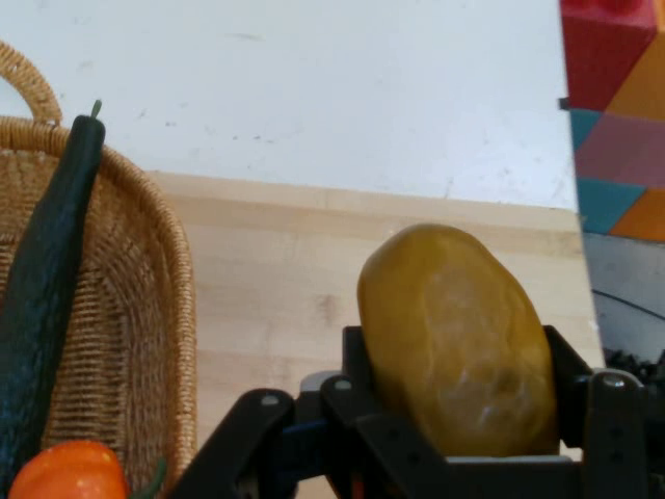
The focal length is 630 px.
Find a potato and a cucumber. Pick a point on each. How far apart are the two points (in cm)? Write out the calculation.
Potato: pixel (457, 344), depth ≈ 14.9 cm
Cucumber: pixel (48, 280), depth ≈ 34.2 cm
Difference in the image plane ≈ 18.3 cm
Depth difference = 34.2 - 14.9 = 19.3 cm
Total distance = √(difference in the image plane² + depth difference²) = √(18.3² + 19.3²) = 26.6 cm
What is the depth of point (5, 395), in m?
0.322
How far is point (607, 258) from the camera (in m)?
1.290
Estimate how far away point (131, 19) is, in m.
0.589
